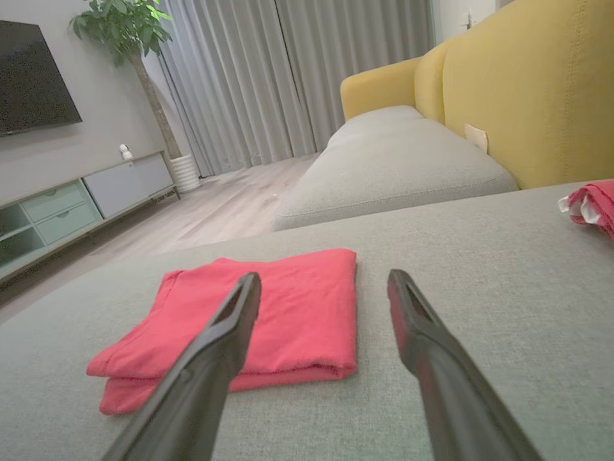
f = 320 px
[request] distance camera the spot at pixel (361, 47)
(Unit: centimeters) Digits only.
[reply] 348.1
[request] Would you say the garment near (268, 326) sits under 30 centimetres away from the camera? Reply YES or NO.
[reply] YES
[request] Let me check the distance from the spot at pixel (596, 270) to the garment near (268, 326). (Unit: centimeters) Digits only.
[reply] 27.0
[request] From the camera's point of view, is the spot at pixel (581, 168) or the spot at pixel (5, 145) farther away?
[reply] spot at pixel (5, 145)
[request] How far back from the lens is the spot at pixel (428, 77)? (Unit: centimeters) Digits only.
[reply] 172.2
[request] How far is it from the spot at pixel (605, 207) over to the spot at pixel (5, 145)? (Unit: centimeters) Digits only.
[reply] 303.1
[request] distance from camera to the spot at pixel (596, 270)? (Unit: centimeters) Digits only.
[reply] 24.0
